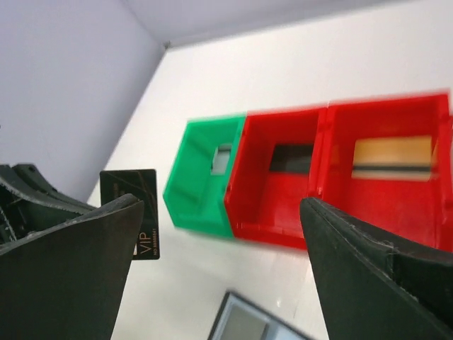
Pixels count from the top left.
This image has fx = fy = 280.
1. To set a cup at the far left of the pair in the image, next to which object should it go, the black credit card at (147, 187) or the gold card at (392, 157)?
the black credit card
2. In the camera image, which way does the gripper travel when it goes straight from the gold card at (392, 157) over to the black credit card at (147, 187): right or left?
left
